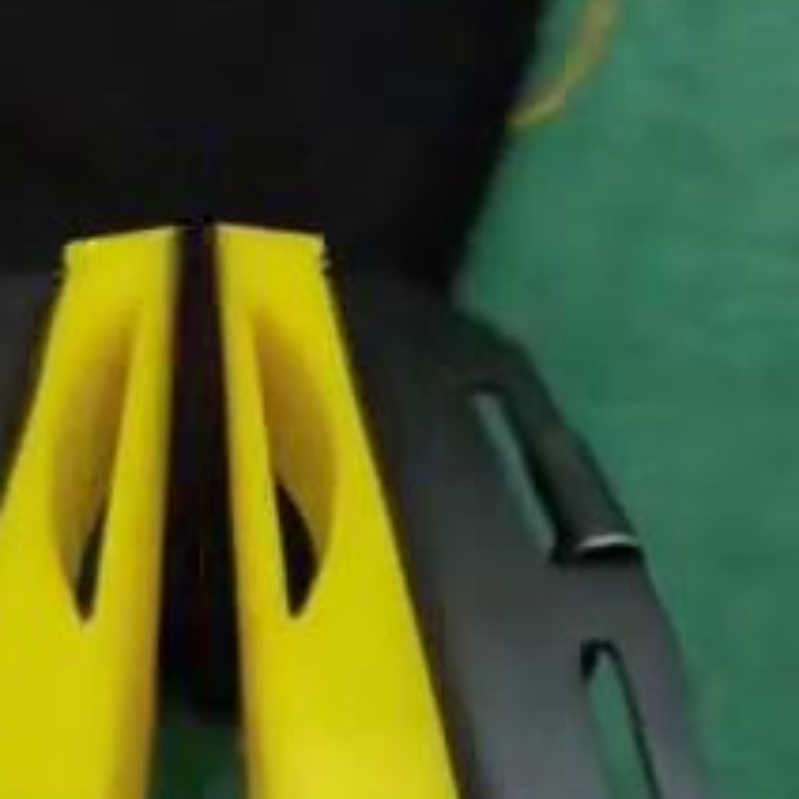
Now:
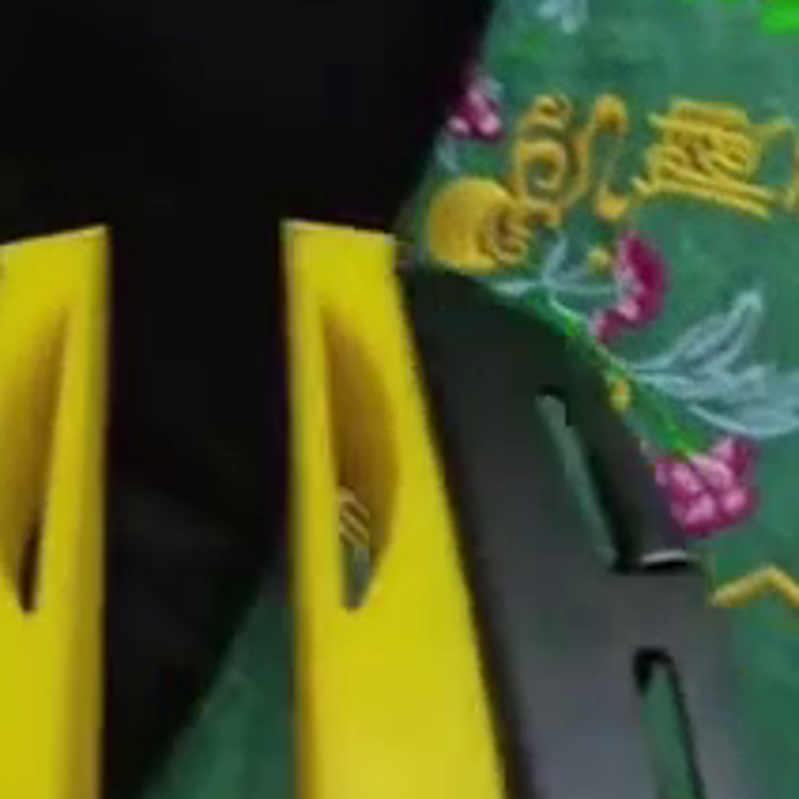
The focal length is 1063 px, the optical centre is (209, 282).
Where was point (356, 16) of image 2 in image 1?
out of view
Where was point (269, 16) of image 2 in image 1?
out of view
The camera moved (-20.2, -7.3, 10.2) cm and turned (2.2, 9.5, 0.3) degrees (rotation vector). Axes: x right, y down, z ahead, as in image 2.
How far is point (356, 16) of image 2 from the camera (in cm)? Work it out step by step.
In image 1: out of view, so can't triangulate
Depth by eye ≈ 27.3 cm
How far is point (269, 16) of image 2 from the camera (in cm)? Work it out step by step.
In image 1: out of view, so can't triangulate
Depth by eye ≈ 27.6 cm
